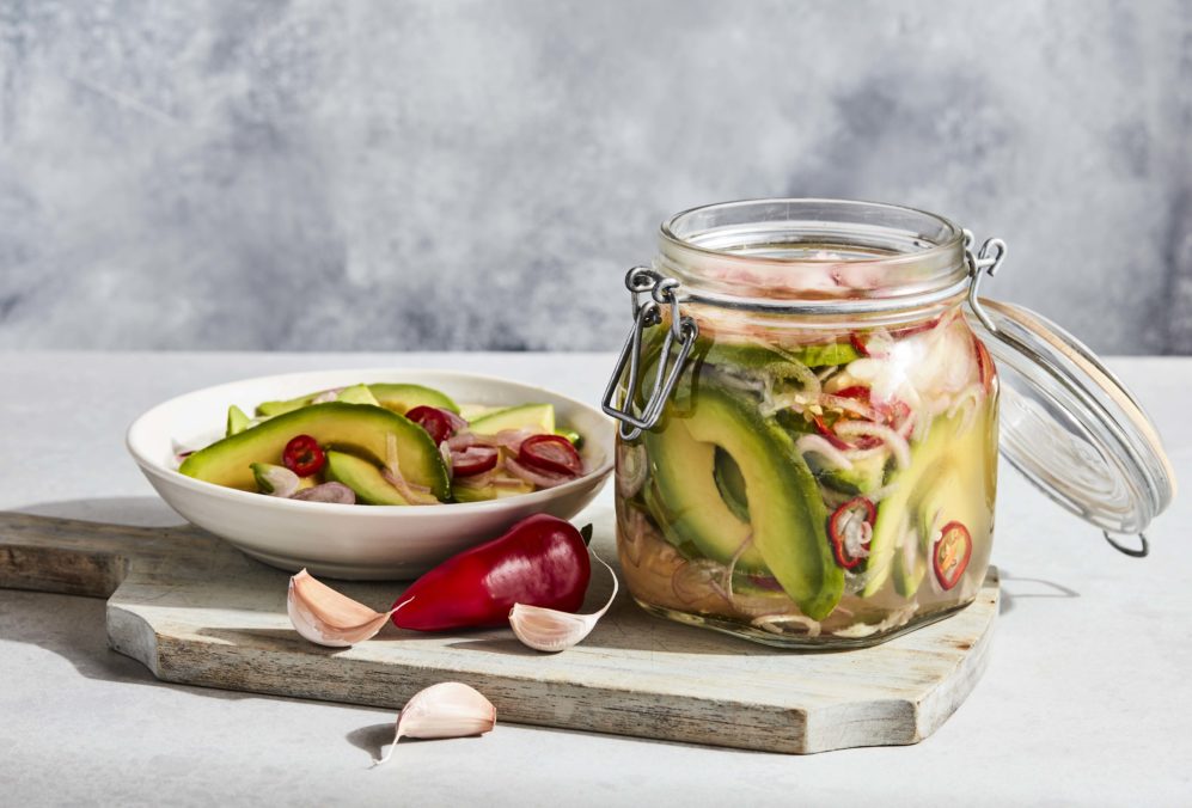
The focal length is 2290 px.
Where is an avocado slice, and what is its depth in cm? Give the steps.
Position in the image: (326, 433)
Opposite edges: (183, 461), (432, 442)
Apparent span = sqrt((432 - 183)**2 + (461 - 442)**2) = 250 px
Real span ~ 8.2 cm
Depth = focal length * real span / apparent span = 2290 * 8.2 / 250 = 75.1 cm
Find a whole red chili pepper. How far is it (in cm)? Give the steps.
Position in the image: (502, 579)
Opposite edges: (395, 617), (586, 548)
Apparent span = sqrt((586 - 395)**2 + (617 - 548)**2) = 203 px
Real span ~ 6.3 cm
Depth = focal length * real span / apparent span = 2290 * 6.3 / 203 = 71.1 cm
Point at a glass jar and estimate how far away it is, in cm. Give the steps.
Position in the image: (806, 424)
Opposite edges: (792, 644), (820, 200)
Apparent span = sqrt((820 - 792)**2 + (644 - 200)**2) = 445 px
Real span ~ 13.4 cm
Depth = focal length * real span / apparent span = 2290 * 13.4 / 445 = 69.0 cm
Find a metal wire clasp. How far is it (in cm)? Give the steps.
Position in the image: (634, 352)
Opposite edges: (631, 439), (662, 275)
Apparent span = sqrt((662 - 631)**2 + (439 - 275)**2) = 167 px
Real span ~ 5.1 cm
Depth = focal length * real span / apparent span = 2290 * 5.1 / 167 = 69.9 cm
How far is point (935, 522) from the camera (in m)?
0.693
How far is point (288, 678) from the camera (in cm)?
70.2
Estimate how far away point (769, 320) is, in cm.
68.2
